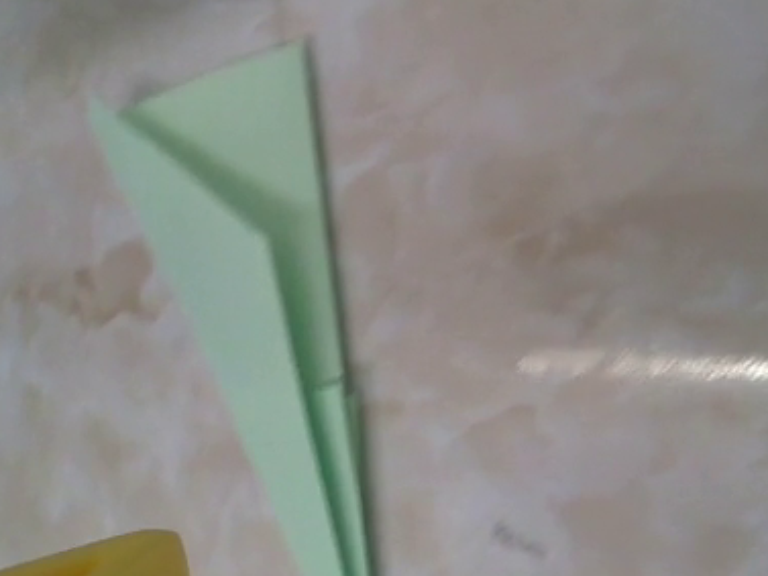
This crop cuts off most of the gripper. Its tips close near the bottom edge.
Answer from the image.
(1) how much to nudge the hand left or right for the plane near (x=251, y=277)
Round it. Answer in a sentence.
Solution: Lining my fingers up with the plane near (x=251, y=277) takes a sideways move of 0.07 m to the left.
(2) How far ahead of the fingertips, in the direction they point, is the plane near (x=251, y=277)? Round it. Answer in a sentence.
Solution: For the fingertips to be even with the plane near (x=251, y=277), the arm must advance 0.14 m.
